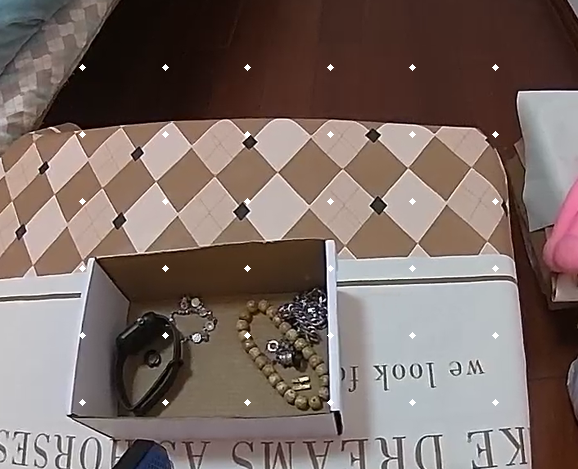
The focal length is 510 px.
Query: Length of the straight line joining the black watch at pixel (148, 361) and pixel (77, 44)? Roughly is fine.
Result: ~600 millimeters.
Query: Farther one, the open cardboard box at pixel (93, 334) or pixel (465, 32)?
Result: Pixel (465, 32).
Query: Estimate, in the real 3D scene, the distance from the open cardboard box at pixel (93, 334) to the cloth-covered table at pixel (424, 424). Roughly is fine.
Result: ~249 millimeters.
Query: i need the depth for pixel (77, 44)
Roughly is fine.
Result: ~744 millimeters.
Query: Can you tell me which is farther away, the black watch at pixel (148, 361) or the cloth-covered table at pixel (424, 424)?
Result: The black watch.
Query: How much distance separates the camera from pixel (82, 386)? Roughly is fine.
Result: ~315 millimeters.
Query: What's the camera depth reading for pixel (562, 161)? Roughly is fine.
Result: ~757 millimeters.
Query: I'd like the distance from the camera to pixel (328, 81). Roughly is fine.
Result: ~1226 millimeters.
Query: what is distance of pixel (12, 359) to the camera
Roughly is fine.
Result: ~403 millimeters.
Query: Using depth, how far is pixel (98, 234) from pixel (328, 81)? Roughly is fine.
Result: ~895 millimeters.
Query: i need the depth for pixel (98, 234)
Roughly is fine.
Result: ~463 millimeters.
